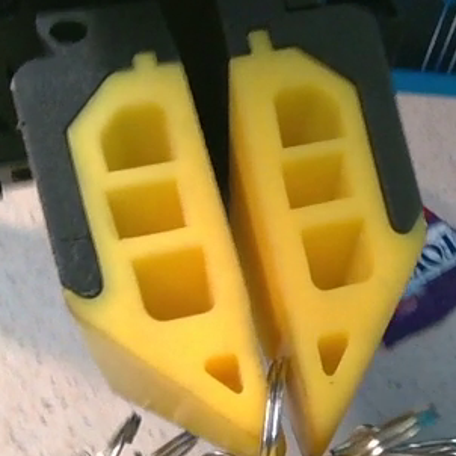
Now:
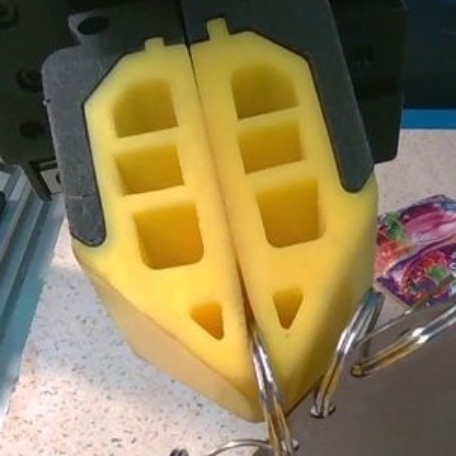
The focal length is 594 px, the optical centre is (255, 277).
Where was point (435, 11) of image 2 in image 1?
out of view
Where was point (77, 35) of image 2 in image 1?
moved
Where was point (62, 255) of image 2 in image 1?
out of view
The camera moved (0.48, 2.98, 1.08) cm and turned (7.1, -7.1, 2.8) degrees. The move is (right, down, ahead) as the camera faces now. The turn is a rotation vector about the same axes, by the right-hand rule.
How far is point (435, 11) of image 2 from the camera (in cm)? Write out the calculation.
In image 1: out of view, so can't triangulate
Estimated depth ~ 66.2 cm
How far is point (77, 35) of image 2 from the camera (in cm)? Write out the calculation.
In image 1: it moved, so can't triangulate
Estimated depth ~ 11.2 cm
